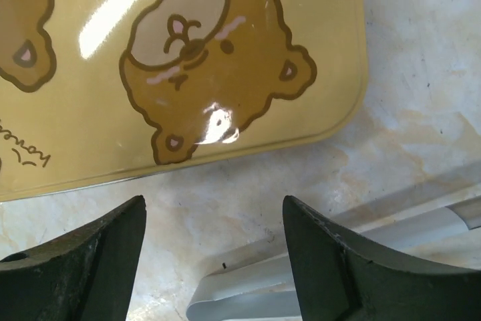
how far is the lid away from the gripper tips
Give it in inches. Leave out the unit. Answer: 3.0
